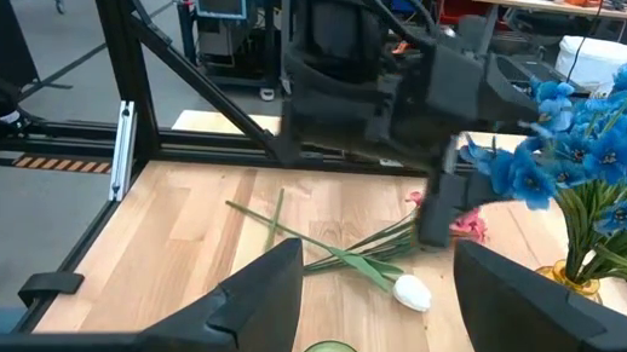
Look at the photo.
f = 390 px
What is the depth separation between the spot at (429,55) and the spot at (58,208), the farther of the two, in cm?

160.0 cm

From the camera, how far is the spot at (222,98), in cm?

61.9 cm

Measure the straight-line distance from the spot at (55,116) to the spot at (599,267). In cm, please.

287.8 cm

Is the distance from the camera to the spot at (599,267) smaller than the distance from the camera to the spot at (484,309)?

no

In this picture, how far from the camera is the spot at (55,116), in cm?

250.9 cm

